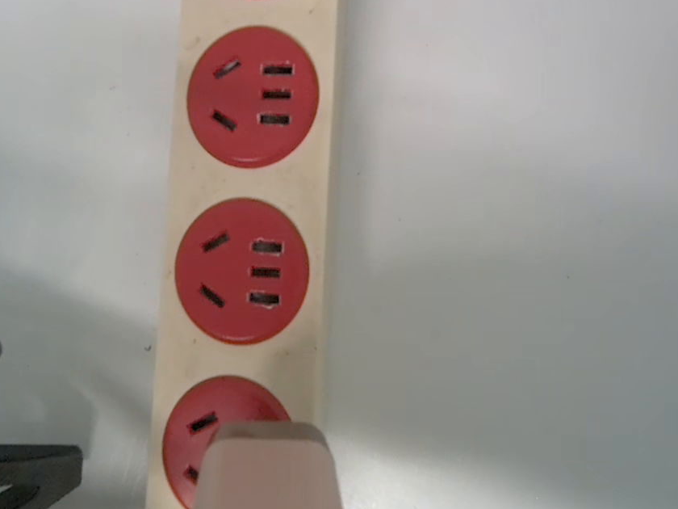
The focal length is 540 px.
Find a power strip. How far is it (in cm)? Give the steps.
Location: (241, 309)
Edges: (171, 145), (331, 156)
Size in the image = √((331 − 171)² + (156 − 145)²) = 160 px
Physical size ≈ 4.6 cm
Distance from the camera = focal length × physical size / size in the image = 540 × 4.6 / 160 = 15.5 cm
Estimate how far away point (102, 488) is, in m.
0.181
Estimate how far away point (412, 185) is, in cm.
16.9
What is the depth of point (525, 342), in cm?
16.0
